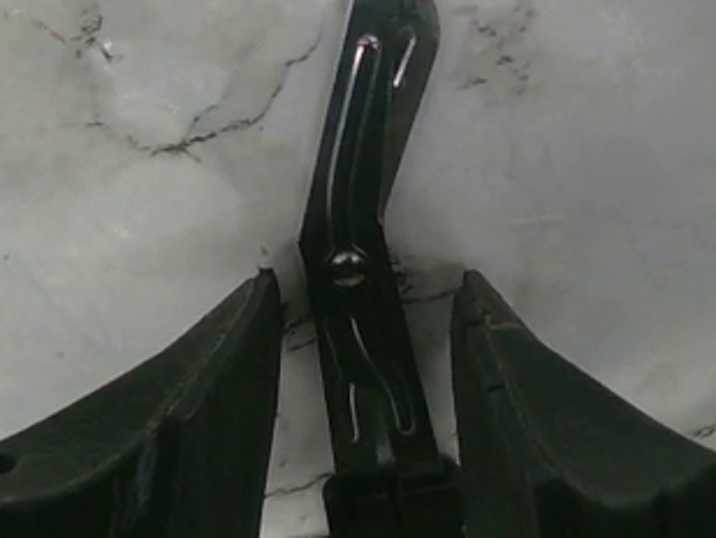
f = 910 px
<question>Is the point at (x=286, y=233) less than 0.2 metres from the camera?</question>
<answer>yep</answer>
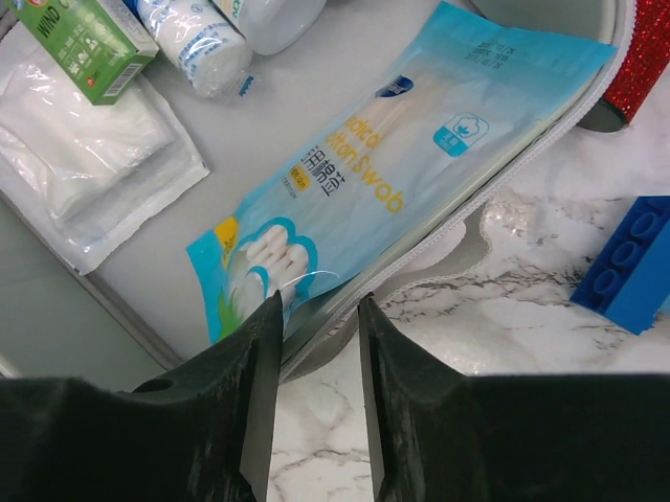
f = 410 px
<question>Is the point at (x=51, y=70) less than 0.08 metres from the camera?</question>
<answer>nope</answer>
